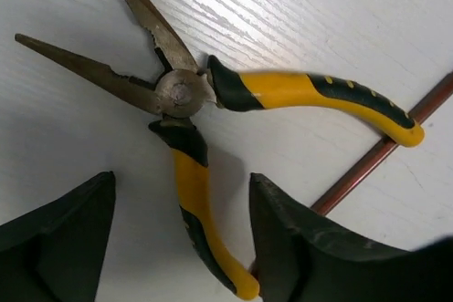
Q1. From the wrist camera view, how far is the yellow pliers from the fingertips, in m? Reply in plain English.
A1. Something like 0.038 metres.

